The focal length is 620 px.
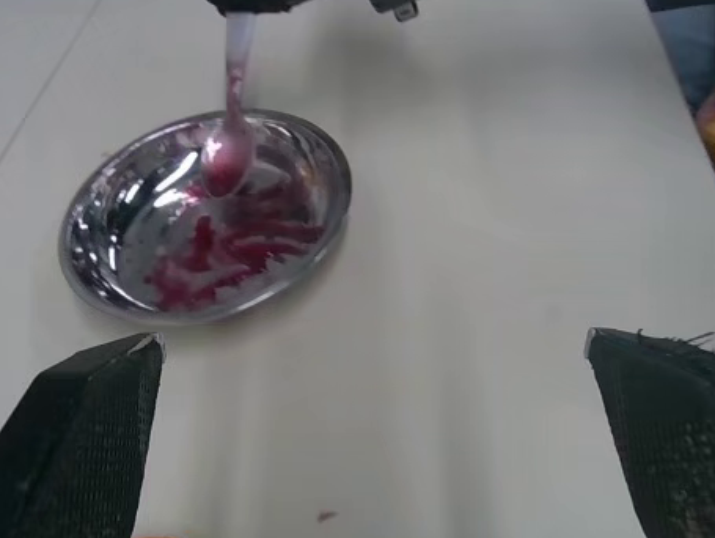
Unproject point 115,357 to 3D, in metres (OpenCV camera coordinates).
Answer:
(-0.033, 0.012, 0.083)

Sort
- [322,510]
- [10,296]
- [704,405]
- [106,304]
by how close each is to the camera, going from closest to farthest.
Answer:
1. [704,405]
2. [322,510]
3. [106,304]
4. [10,296]

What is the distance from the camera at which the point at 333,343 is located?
0.254 metres

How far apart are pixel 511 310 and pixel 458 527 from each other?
0.300 ft

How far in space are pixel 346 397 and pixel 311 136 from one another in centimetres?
13.0

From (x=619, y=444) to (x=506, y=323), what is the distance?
6.26 inches

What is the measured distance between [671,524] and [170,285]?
9.35 inches

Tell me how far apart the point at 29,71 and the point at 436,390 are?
385 millimetres

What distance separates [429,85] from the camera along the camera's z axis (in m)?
0.362

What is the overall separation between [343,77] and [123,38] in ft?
0.612

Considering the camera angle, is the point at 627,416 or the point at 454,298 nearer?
the point at 627,416

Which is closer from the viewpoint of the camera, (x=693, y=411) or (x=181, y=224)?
(x=693, y=411)

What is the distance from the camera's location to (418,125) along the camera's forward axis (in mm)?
341

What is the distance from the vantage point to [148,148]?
0.314 metres

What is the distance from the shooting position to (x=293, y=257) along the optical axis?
280 mm

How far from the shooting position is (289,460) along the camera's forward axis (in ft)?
0.730

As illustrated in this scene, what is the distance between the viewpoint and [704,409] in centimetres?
7.3

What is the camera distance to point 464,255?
0.278 meters

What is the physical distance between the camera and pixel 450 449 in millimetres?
219

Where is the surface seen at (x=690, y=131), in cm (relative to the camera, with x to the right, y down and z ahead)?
(16.7, -6.9, 32.2)

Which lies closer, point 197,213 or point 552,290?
point 552,290

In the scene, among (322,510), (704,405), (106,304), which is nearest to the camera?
(704,405)

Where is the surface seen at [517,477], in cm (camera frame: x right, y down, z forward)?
(5.4, 7.1, 21.0)
